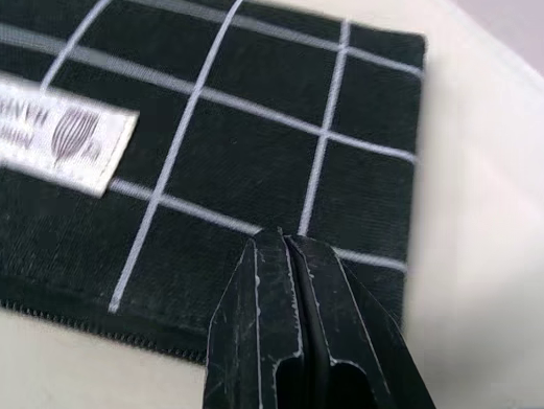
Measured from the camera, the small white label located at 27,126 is 4 in away.
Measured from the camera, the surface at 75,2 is 5 in away.
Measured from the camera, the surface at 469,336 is 5 in away.
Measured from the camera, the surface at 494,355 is 5 in away.
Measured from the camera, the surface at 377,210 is 5 in away.
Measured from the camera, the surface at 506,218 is 6 in away.
